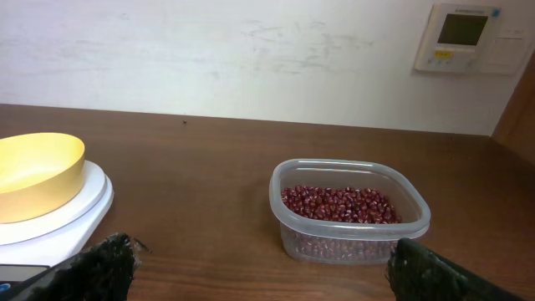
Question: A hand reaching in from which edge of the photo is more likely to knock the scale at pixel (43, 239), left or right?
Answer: left

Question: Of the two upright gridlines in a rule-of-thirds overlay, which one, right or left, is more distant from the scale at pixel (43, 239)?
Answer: right

